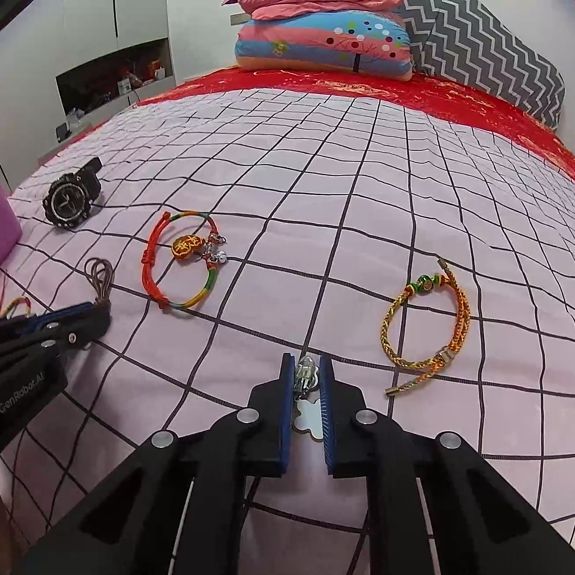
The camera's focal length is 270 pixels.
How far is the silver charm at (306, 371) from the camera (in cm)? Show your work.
Actual span ≈ 1.9 cm
Opposite edges: (305, 395), (307, 353)
Span in the image = √((307 − 305)² + (395 − 353)²) = 42 px
Distance = focal length × actual span ÷ span in the image = 270 × 1.9 ÷ 42 = 12.2 cm
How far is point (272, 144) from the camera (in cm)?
24.9
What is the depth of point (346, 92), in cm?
45.9
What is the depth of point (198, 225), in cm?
16.8
